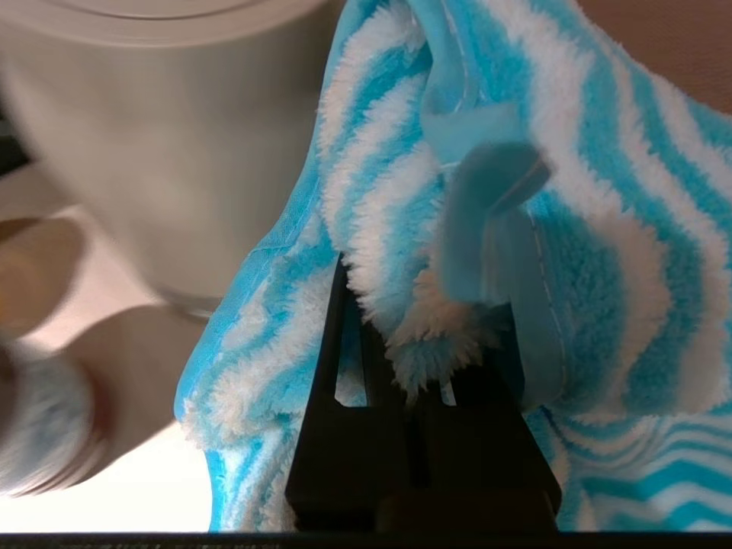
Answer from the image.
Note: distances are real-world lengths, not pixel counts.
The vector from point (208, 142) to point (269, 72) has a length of 0.030 metres.
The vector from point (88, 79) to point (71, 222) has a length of 0.205 metres.
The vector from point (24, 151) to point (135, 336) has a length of 0.142 metres.
